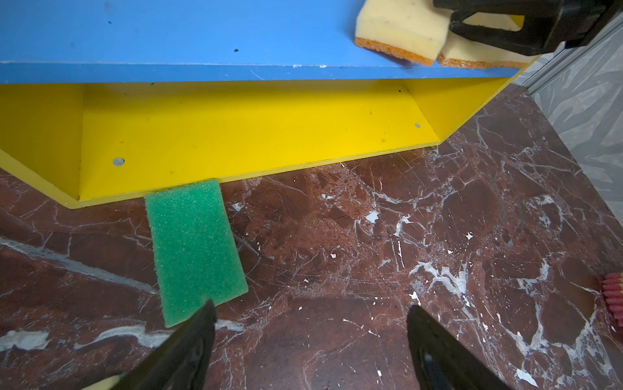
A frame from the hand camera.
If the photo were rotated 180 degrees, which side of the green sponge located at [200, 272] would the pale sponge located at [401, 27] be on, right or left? left
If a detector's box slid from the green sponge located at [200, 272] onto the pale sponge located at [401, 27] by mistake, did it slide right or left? right
